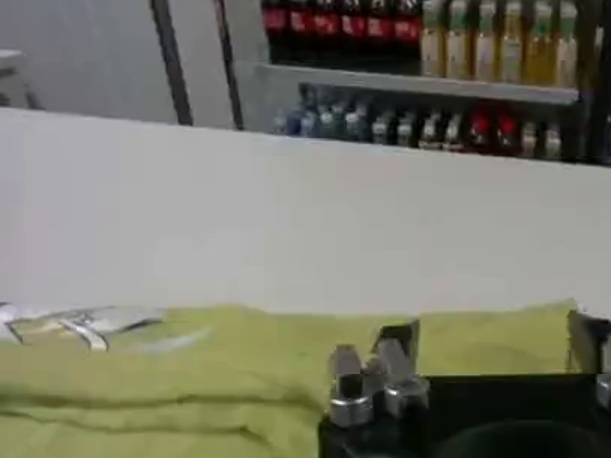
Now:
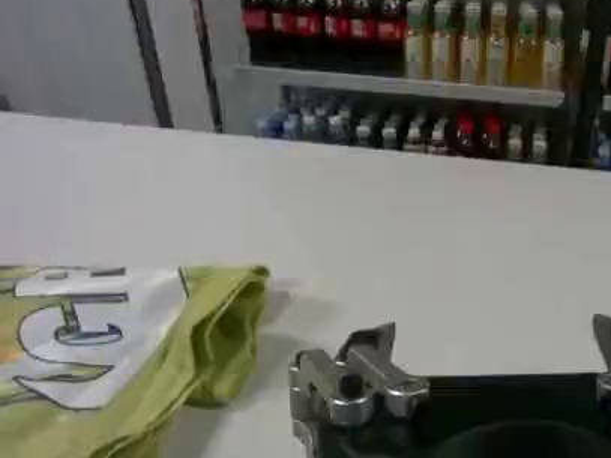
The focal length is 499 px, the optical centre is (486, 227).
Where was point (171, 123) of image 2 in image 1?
[191, 121]
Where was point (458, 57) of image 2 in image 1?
[473, 56]
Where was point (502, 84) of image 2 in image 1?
[516, 82]
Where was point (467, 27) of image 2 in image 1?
[482, 26]
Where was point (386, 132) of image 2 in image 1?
[401, 130]
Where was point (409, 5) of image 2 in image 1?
[425, 4]
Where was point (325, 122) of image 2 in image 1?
[341, 119]
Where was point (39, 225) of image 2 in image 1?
[79, 218]
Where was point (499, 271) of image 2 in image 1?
[515, 264]
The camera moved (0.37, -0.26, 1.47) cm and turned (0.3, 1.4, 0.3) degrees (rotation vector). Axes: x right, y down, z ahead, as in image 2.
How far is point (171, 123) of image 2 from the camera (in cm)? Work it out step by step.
Same point in image 1: (191, 121)
Lens distortion: small
Corrected for the turn = (191, 121) rotated by (-0.3, -1.4, -0.3) degrees = (174, 124)
Disparity in x = 174 - 171 = 3 px, too small to triangulate
Depth by eye ≈ 203.7 cm
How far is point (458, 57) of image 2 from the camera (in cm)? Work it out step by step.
Same point in image 1: (473, 56)
Lens distortion: small
Corrected for the turn = (473, 56) rotated by (-0.3, -1.4, -0.3) degrees = (460, 59)
Disparity in x = 460 - 458 = 2 px, too small to triangulate
Depth by eye ≈ 132.4 cm
